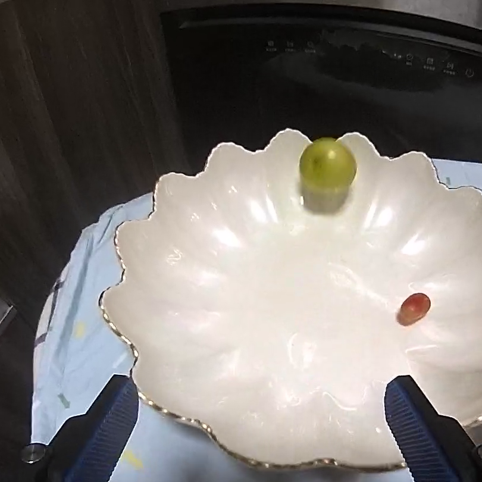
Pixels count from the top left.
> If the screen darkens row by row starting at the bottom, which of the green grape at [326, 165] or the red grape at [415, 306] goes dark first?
The red grape.
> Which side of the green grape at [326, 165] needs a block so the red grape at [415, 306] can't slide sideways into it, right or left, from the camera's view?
Right.
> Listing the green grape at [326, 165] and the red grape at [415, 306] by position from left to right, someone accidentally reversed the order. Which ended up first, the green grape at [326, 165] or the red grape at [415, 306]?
The red grape.
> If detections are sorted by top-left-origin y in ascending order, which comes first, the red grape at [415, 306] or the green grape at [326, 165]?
The green grape.
